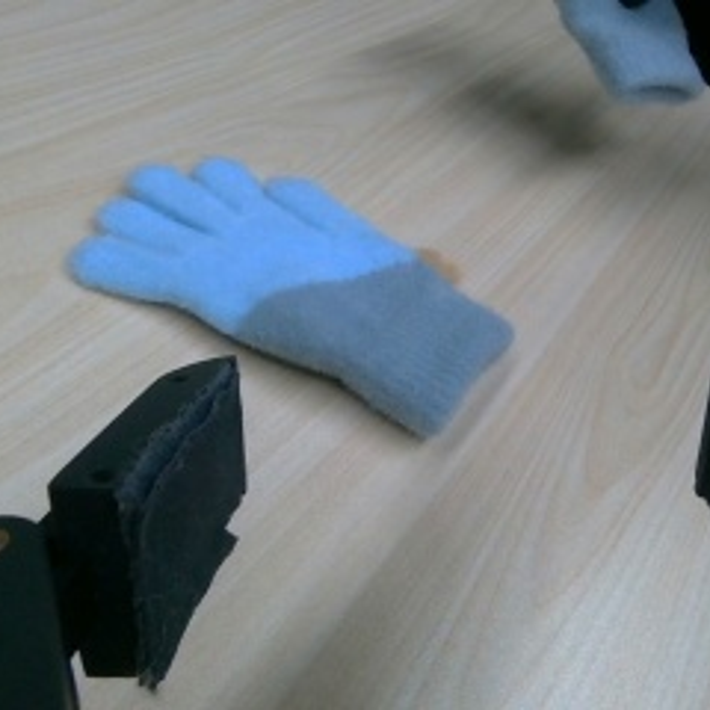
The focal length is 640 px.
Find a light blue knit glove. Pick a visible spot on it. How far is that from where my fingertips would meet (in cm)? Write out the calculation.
Where the fingertips would meet: pixel (472, 398), depth ≈ 11.4 cm
Light blue knit glove: pixel (249, 252), depth ≈ 20.4 cm
Forward = object depth - fingertip depth = 20.4 - 11.4 = 9.0 cm
Right of the fingertips ≈ -6.3 cm
Down from the fingertips ≈ -4.0 cm
Total distance = sqrt(forward^2 + right^2 + down^2) = sqrt(9.0^2 + (-6.3)^2 + (-4.0)^2) = 11.7 cm
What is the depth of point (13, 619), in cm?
5.4
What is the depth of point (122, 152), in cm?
23.2
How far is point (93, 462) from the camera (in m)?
0.068
